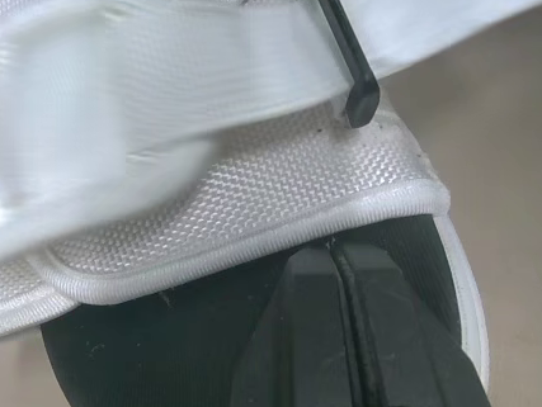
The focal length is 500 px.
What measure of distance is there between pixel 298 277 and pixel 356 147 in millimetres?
33

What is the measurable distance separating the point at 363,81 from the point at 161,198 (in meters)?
0.04

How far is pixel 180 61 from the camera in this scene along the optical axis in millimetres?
89

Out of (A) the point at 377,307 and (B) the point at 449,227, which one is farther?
(B) the point at 449,227

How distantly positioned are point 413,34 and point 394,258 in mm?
43

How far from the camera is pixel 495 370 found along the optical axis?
3.87 inches

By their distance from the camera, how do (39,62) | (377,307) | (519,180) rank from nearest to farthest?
(377,307) < (39,62) < (519,180)

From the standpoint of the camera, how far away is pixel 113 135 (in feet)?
0.28

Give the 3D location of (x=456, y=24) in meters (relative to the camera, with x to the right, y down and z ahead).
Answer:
(0.035, -0.034, 0.094)

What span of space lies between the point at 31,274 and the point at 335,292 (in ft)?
0.21

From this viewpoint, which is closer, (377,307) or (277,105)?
(377,307)

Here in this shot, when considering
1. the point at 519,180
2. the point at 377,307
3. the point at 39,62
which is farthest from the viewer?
the point at 519,180

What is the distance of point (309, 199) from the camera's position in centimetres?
9.3

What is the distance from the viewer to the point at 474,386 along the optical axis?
6.0 cm

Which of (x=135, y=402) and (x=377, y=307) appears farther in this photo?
(x=135, y=402)

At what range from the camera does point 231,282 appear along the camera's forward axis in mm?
95

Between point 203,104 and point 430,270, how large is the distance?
53mm

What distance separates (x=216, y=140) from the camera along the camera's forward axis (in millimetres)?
91

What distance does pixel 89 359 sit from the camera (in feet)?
0.33

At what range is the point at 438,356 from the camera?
62 millimetres

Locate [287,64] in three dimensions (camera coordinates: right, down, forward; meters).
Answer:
(0.003, -0.025, 0.092)

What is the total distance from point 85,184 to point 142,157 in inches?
0.41

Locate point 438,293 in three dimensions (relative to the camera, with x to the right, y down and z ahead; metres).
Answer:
(0.033, 0.018, 0.096)
